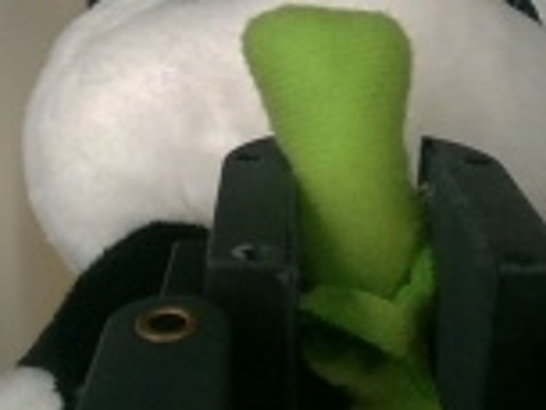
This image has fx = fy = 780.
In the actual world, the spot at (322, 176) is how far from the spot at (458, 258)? 2 cm
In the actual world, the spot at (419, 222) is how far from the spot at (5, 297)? 13 cm
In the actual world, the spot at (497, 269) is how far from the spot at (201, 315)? 3 cm
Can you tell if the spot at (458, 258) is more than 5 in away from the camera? No.
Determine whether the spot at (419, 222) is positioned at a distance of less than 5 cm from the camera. No.
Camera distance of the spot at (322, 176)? The depth is 9 cm.
